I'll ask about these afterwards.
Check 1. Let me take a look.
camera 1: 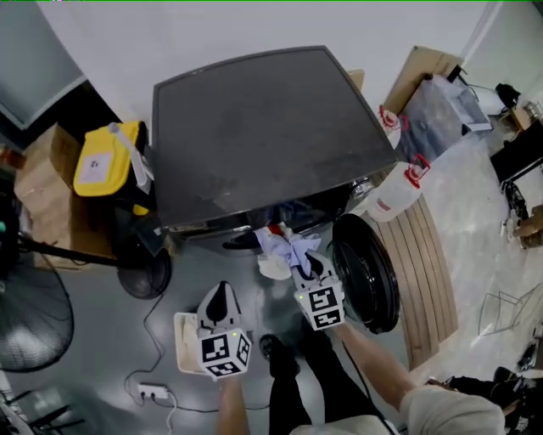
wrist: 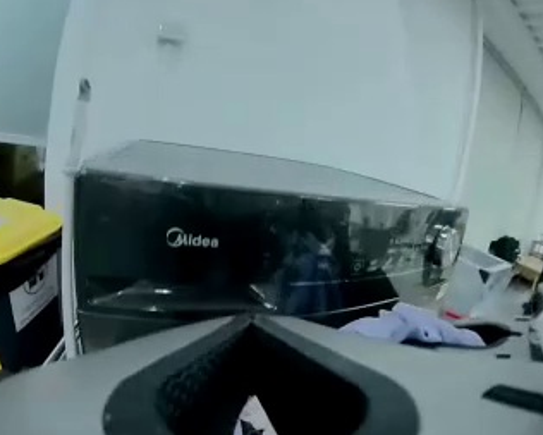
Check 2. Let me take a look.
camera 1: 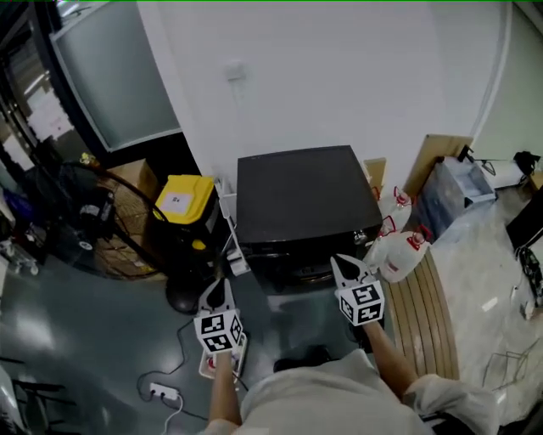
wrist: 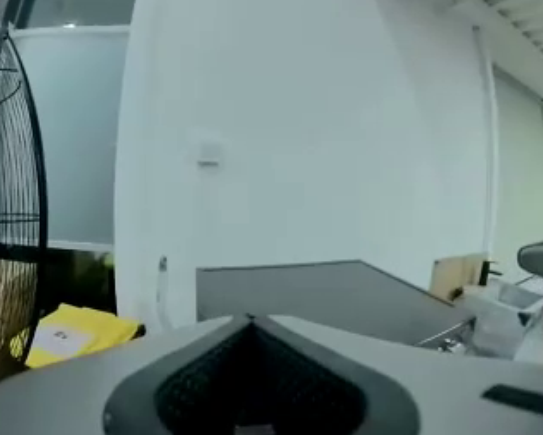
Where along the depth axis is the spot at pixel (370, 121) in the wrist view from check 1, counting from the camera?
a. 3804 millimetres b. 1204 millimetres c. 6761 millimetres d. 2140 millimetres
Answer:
b.
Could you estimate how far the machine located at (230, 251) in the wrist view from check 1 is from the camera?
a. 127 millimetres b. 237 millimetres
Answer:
b.
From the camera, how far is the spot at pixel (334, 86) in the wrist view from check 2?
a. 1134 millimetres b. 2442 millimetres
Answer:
a.
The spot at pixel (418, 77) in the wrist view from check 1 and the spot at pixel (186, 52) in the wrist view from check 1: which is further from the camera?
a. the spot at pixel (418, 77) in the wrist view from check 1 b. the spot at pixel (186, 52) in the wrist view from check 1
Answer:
a.
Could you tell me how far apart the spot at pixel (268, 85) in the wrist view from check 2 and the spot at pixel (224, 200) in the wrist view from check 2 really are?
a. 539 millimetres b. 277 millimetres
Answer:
a.
